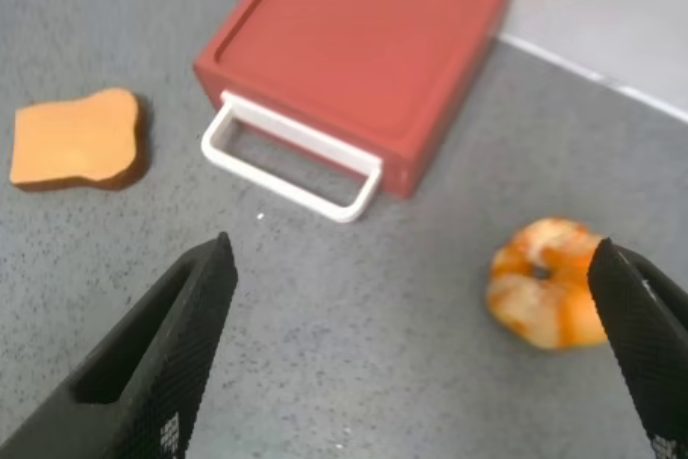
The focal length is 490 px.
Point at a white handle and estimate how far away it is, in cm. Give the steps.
Position in the image: (241, 109)
Opposite edges: (210, 123), (372, 196)
Apparent span = sqrt((372 - 210)^2 + (196 - 123)^2) = 178 px
Real span ≈ 15.3 cm
Distance = focal length * real span / apparent span = 490 * 15.3 / 178 = 42.1 cm
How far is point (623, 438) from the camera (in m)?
0.38
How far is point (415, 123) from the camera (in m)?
0.38
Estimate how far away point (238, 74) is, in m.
0.39
